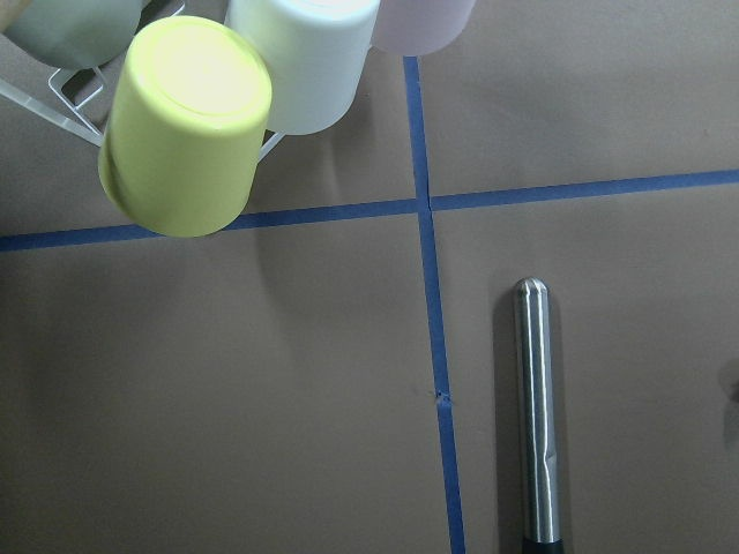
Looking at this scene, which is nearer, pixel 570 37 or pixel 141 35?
pixel 141 35

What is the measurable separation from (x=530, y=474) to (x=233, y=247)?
248 millimetres

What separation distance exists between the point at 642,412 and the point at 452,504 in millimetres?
148

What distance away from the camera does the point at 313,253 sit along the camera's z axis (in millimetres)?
363

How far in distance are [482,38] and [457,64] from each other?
25 mm

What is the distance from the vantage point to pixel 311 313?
36.3 cm

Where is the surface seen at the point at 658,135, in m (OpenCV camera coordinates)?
(0.202, -0.101, 0.375)

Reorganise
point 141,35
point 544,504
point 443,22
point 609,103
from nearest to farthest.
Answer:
point 141,35 → point 443,22 → point 544,504 → point 609,103

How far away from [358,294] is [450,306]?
0.064 metres

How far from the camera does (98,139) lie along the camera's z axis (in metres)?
0.311

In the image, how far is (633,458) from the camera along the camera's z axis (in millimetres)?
374

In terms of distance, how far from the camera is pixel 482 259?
14.52 inches

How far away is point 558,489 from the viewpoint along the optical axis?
1.221ft

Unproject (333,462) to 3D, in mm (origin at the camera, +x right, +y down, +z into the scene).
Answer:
(-25, 124, 364)

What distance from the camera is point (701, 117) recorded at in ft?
1.234

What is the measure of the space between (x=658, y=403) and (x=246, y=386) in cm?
28.6

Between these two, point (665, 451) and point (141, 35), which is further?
point (665, 451)

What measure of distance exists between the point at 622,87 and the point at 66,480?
0.464 metres

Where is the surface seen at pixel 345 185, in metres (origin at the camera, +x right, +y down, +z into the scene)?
(-0.017, -0.064, 0.365)

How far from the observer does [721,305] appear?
1.236ft

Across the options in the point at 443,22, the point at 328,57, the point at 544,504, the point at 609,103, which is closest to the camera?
the point at 328,57

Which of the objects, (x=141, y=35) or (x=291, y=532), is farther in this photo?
(x=291, y=532)

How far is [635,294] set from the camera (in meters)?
0.374
